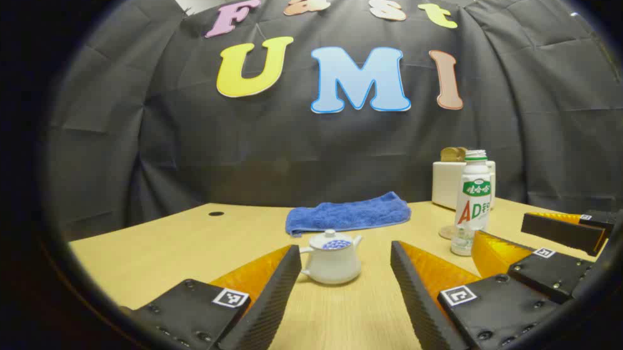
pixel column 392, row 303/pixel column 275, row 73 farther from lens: pixel column 275, row 73
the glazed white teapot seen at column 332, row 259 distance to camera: 258 millimetres
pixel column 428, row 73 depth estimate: 607 millimetres
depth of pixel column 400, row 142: 653 millimetres
